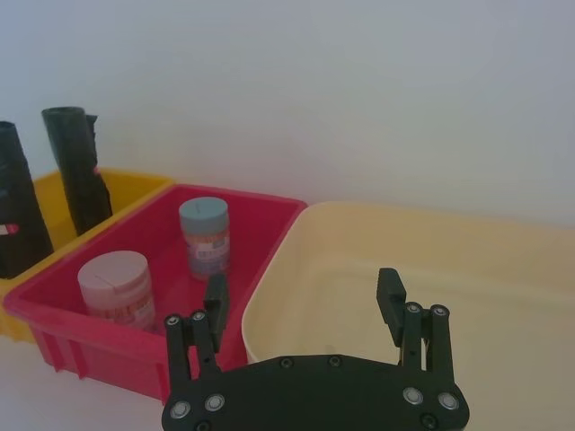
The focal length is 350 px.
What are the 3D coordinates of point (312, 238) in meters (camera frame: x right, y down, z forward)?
(0.026, 0.026, 0.396)

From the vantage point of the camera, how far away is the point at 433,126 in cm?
36.7

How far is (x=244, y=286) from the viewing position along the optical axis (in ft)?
1.238

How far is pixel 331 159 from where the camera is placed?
0.424m

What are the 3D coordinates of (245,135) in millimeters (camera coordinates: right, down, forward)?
(-56, -103, 454)

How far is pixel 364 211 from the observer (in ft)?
1.263

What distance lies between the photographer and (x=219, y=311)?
6.03 inches

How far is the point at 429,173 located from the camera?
1.272ft

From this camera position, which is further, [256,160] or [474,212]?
[256,160]

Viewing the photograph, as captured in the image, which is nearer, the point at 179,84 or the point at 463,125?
the point at 463,125

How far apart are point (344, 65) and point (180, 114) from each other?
233 mm

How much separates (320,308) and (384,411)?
25.6 cm

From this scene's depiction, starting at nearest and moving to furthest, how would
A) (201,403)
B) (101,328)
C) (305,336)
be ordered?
(201,403) < (101,328) < (305,336)

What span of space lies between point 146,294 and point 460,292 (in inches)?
12.16

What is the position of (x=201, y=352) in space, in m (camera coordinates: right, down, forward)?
(-0.034, 0.053, 0.135)

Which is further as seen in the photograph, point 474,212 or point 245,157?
point 245,157

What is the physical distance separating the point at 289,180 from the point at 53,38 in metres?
0.396

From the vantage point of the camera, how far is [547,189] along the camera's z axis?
350mm

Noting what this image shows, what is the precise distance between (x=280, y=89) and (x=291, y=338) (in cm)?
27.5

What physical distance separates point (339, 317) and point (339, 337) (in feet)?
0.078

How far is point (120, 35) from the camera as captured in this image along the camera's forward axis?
0.461 metres

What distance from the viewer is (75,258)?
301 millimetres

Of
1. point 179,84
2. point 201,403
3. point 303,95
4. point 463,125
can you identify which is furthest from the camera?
point 179,84
